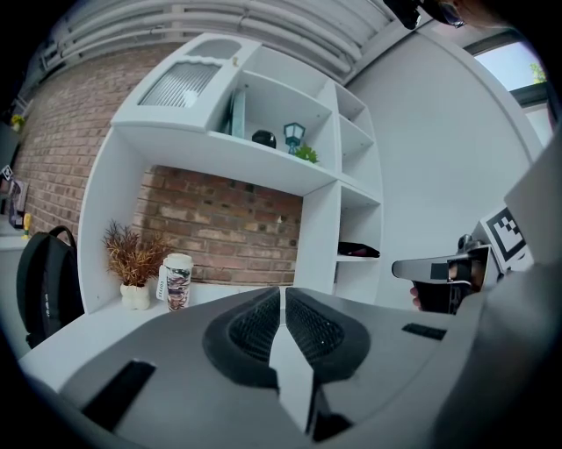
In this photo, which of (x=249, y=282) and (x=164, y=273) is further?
(x=249, y=282)

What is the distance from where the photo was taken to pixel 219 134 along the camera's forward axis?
0.265 meters

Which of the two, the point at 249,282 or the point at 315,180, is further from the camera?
the point at 249,282

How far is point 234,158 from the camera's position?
35.4cm

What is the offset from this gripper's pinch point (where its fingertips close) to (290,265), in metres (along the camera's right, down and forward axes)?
(0.032, 0.163, 0.542)

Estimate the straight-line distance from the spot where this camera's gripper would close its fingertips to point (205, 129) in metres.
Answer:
0.351

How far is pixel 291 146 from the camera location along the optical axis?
1.344 ft

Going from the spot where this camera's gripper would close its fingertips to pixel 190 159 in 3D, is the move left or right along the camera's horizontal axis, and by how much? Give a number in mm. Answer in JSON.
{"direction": "left", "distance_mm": 305}

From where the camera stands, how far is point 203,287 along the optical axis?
429 millimetres

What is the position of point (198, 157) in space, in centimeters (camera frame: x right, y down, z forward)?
(-26.3, -20.5, 35.0)

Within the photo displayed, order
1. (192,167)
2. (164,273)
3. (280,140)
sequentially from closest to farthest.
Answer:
(164,273) < (192,167) < (280,140)

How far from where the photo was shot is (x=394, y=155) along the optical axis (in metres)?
0.469

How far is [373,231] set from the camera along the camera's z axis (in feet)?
1.675

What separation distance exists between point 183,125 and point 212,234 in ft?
1.341

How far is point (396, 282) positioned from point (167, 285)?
2.677ft

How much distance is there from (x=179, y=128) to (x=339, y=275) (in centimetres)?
85.0

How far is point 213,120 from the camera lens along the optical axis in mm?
273

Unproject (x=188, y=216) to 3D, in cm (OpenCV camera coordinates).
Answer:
(-38.7, -2.7, 48.2)

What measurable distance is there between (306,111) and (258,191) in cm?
41.2

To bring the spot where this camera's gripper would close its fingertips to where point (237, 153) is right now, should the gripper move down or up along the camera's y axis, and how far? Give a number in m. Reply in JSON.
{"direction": "up", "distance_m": 0.244}

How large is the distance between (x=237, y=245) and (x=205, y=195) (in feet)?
0.838

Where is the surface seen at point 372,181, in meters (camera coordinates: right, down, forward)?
(0.432, -0.195, 0.549)

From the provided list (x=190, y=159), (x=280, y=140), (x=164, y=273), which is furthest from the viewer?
(x=280, y=140)

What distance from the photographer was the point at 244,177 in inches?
18.89

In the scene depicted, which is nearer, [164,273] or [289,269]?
[164,273]

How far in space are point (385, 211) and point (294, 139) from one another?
0.488m

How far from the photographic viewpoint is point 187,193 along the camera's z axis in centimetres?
48.3
